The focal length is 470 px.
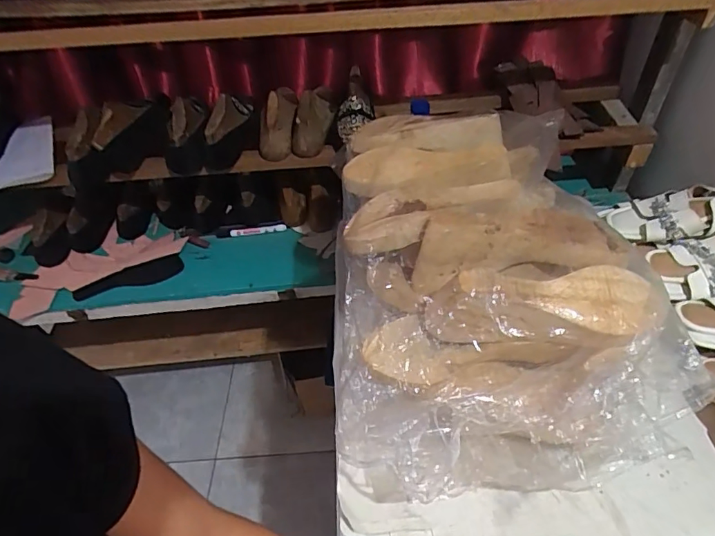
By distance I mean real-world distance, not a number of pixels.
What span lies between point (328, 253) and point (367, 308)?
0.524m

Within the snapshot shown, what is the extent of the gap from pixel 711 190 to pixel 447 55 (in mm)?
634

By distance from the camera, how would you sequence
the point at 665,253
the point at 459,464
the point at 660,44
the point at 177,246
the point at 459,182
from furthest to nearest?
the point at 177,246 > the point at 660,44 > the point at 665,253 > the point at 459,182 > the point at 459,464

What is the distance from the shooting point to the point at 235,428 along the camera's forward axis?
56.46 inches

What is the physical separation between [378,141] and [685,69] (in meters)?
0.705

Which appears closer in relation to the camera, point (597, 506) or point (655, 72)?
point (597, 506)

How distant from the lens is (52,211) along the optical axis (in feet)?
3.492

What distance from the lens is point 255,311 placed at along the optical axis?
1.431 metres

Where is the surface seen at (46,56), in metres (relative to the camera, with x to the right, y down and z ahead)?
(-0.591, -0.403, 0.950)

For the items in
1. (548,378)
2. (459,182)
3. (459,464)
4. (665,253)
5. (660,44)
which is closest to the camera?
(459,464)

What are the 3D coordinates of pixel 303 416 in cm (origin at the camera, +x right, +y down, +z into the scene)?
(-15.3, 43.0, 138.2)

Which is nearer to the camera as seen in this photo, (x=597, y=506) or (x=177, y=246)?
(x=597, y=506)

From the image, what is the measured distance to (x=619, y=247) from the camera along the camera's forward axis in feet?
1.503

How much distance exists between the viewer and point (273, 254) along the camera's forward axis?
3.364ft

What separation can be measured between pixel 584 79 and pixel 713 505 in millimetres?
939

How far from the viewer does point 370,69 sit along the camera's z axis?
3.586ft

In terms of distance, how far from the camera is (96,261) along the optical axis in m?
1.049

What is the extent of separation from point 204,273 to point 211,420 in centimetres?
67.4

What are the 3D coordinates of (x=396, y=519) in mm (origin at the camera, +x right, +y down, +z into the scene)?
(42, 264, 495)

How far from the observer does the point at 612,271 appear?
44.3 cm

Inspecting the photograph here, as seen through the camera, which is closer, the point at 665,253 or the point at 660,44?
the point at 665,253

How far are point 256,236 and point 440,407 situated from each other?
728 millimetres

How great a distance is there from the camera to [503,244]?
0.484 metres
